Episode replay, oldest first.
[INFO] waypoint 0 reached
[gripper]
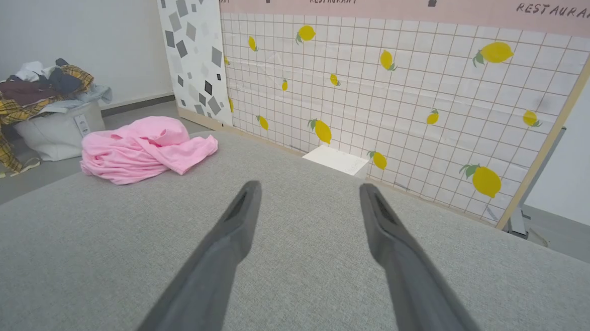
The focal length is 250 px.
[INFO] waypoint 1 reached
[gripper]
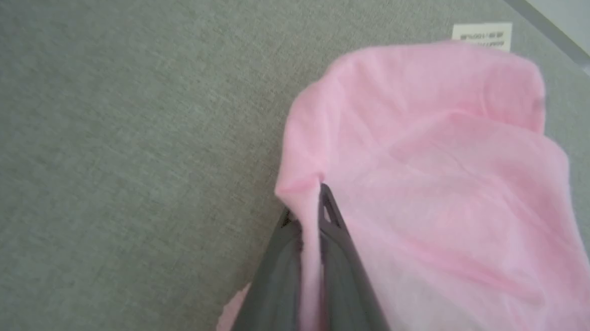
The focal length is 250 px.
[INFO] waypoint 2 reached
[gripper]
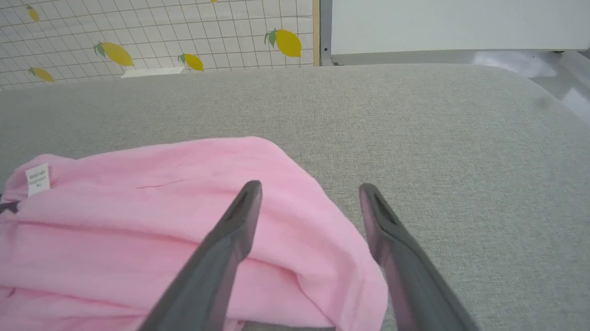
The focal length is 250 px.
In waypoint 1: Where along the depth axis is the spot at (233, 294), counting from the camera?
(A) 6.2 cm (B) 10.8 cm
(B)
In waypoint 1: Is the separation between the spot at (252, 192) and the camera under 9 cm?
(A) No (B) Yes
(A)
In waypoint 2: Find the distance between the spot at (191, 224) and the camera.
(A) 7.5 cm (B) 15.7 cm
(B)
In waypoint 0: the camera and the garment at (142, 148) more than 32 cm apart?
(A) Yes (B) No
(A)
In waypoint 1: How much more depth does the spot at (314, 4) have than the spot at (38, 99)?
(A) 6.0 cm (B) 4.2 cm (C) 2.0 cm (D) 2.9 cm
(B)
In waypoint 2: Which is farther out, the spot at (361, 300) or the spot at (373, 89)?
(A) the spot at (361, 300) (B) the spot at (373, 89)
(B)
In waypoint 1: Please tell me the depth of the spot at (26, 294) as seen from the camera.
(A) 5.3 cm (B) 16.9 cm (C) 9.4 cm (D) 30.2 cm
(C)
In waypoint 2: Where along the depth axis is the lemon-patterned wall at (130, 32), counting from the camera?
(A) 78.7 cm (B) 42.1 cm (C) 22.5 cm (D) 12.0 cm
(A)
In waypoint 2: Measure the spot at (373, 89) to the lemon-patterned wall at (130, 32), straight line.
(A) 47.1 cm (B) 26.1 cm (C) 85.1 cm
(C)
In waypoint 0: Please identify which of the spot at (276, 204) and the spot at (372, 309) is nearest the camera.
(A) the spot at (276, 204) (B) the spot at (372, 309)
(B)
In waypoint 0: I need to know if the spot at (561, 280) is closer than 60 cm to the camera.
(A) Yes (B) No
(A)
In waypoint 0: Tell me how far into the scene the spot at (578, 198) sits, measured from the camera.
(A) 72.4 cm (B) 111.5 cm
(A)
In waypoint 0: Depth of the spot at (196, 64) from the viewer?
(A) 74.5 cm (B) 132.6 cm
(B)
